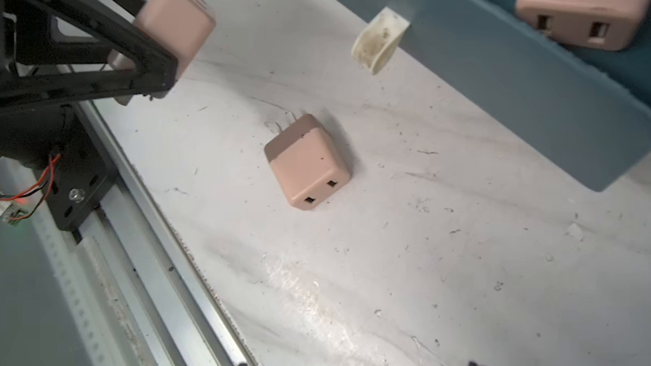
Q: Quick check: width of the plug seen at [310, 169]? In mm, please.
A: approx. 43 mm
